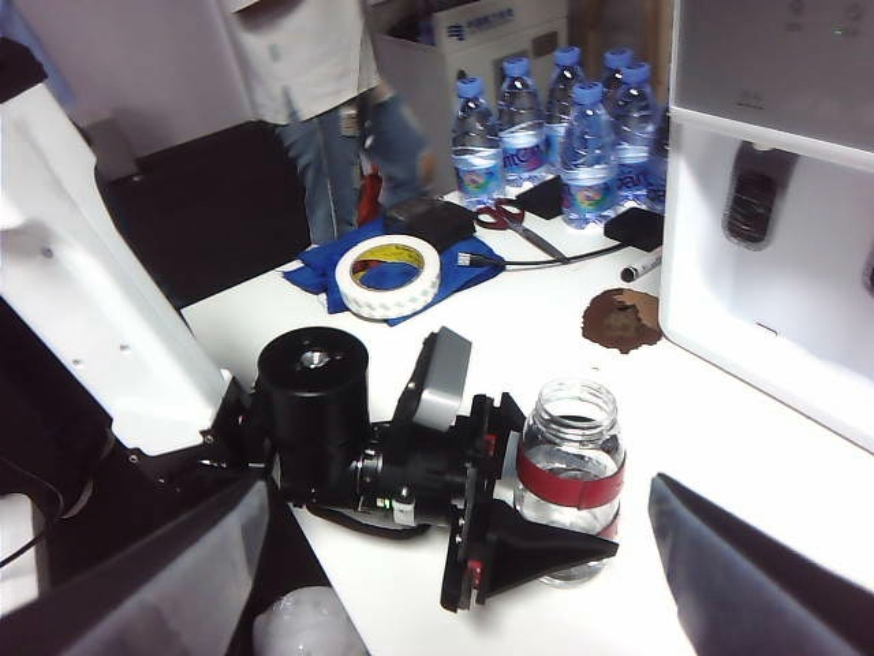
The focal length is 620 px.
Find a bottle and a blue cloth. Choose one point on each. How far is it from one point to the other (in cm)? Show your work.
Bottle: at (478, 156), depth ≈ 81.5 cm
Blue cloth: at (314, 276), depth ≈ 76.0 cm
Gap in the image plane ≈ 26.0 cm
Depth gap = 81.5 - 76.0 = 5.5 cm
Straight-line distance = √(gap in the image plane² + depth gap²) = √(26.0² + 5.5²) = 26.6 cm
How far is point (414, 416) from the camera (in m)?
0.33
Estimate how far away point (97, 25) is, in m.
3.28
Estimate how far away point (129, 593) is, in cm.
6.9
